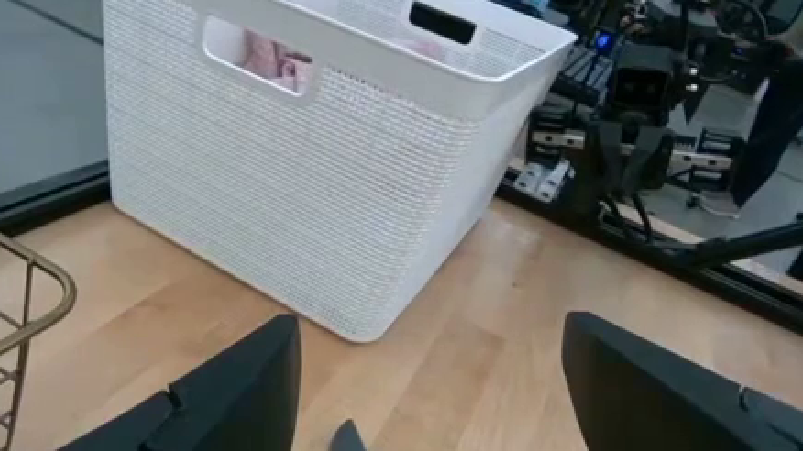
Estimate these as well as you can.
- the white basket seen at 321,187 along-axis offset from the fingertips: 27.6 centimeters
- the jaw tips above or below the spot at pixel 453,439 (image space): above
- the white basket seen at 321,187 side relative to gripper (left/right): left
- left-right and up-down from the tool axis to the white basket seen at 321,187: left: 4.5 centimeters / down: 5.1 centimeters
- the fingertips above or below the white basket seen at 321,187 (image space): below
